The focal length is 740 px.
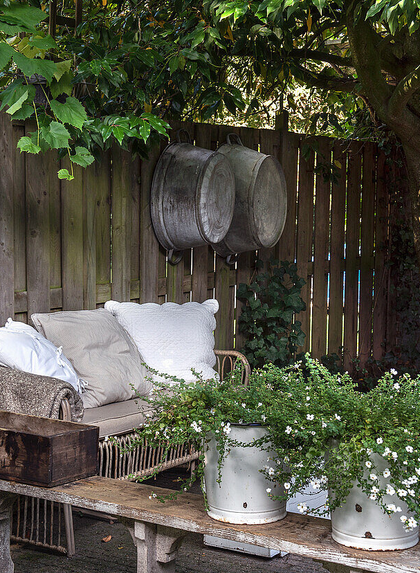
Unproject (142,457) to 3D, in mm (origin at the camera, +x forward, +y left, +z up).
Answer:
(3539, 324, -819)

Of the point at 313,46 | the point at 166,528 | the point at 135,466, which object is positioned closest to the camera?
the point at 166,528

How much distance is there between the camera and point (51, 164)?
389 cm

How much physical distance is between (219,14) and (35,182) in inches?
49.5

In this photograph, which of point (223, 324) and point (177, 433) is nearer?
point (177, 433)

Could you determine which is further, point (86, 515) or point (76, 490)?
point (86, 515)

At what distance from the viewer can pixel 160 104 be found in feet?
15.2

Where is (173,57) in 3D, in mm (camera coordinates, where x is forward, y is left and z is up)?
(3609, 179, 1118)

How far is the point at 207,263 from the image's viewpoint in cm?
502

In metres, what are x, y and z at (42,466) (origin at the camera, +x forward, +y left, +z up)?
(2.39, 0.54, -0.58)

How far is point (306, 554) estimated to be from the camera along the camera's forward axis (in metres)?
1.96

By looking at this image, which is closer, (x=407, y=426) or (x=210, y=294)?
(x=407, y=426)

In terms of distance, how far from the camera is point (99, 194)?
4.21 metres

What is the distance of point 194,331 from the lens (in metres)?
4.25

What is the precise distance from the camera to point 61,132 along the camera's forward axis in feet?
9.57

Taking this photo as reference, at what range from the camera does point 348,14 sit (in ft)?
12.9

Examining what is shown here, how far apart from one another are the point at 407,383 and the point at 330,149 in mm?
4194

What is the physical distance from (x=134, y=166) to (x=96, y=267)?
68 cm

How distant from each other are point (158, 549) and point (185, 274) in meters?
2.74

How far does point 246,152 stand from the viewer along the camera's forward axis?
4.82 metres

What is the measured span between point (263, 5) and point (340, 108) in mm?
3774

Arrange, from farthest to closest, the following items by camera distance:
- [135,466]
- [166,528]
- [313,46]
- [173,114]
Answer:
1. [313,46]
2. [173,114]
3. [135,466]
4. [166,528]

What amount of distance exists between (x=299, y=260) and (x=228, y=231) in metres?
1.17
